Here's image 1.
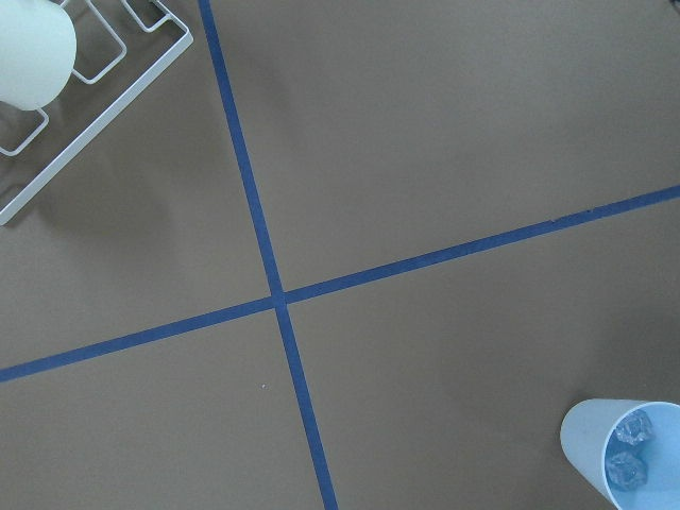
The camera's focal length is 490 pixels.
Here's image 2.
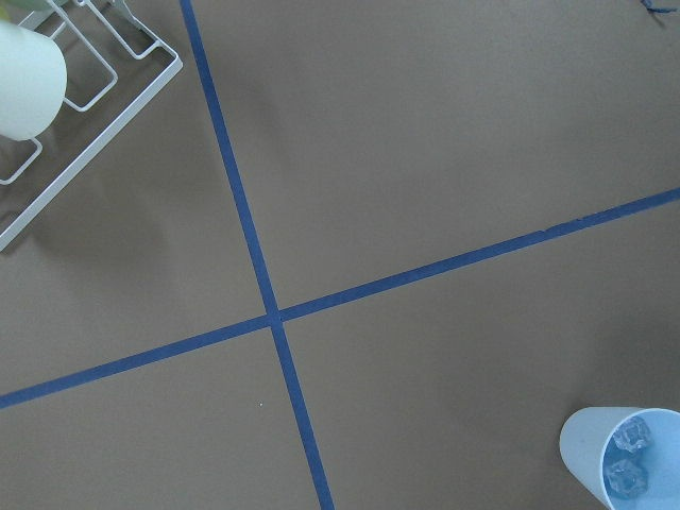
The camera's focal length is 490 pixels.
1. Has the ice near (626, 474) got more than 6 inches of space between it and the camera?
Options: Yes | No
Yes
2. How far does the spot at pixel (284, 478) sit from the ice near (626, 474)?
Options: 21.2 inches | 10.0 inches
10.0 inches
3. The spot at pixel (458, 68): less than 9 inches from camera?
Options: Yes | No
No
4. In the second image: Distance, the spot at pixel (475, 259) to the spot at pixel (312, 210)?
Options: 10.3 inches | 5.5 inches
5.5 inches
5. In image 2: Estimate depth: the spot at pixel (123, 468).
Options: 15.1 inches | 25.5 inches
15.1 inches
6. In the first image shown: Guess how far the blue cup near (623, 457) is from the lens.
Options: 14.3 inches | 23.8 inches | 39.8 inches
14.3 inches
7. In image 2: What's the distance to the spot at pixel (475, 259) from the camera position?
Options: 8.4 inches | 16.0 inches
16.0 inches
